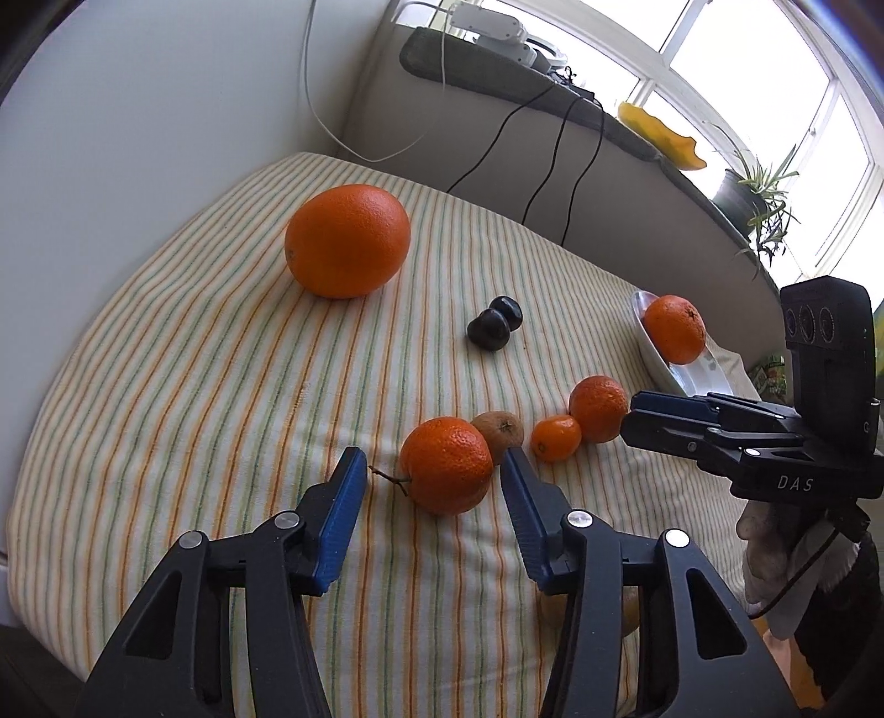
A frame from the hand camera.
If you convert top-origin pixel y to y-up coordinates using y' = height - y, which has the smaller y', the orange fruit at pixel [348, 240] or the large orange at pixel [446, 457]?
the large orange
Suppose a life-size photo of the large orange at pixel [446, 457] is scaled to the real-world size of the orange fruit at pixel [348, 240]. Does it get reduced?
no
